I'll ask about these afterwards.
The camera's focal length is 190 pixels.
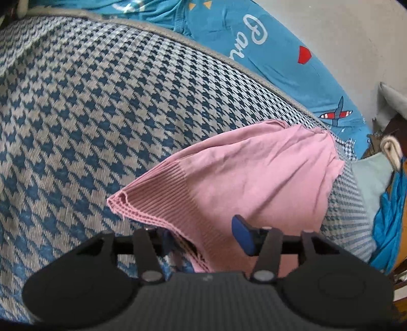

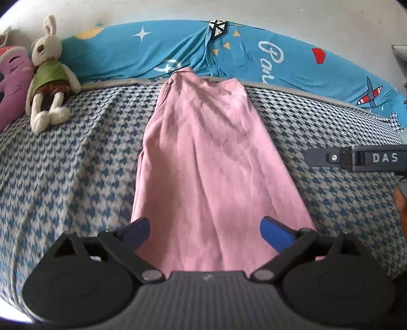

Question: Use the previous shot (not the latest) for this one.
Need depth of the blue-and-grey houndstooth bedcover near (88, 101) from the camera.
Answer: 0.162 m

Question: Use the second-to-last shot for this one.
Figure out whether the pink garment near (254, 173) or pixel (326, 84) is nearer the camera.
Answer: The pink garment near (254, 173)

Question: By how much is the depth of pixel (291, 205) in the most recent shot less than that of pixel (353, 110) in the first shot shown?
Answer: 0.368 m

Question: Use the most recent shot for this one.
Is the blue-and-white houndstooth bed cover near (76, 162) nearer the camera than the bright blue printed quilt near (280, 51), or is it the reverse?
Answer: The blue-and-white houndstooth bed cover

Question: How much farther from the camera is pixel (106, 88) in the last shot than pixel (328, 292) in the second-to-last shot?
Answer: 0.372 m

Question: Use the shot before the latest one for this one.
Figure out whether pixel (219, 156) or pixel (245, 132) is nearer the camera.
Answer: Pixel (219, 156)

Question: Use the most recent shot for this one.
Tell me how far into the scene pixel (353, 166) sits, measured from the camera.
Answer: 0.126 m

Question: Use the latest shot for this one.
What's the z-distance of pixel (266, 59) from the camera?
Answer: 0.442 m

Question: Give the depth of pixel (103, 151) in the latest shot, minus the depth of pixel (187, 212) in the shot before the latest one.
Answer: 0.109 m

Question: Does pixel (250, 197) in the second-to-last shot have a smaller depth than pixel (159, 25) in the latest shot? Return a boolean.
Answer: True

